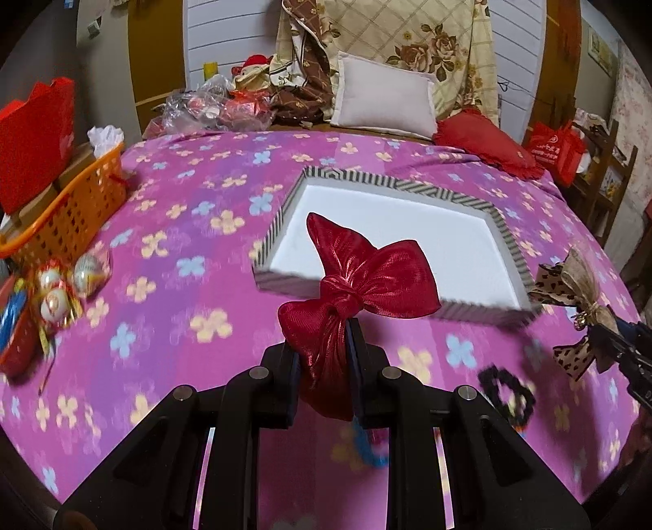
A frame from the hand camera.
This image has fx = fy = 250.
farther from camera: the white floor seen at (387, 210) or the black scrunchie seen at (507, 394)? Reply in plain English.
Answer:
When the white floor seen at (387, 210) and the black scrunchie seen at (507, 394) are compared by camera distance, the farther is the white floor.
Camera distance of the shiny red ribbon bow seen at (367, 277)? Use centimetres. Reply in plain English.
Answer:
The shiny red ribbon bow seen at (367, 277) lies at roughly 12 cm from the camera.
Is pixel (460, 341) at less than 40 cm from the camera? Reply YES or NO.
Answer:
YES
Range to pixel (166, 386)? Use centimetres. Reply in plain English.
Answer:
The z-distance from the camera to pixel (166, 386) is 18 cm.
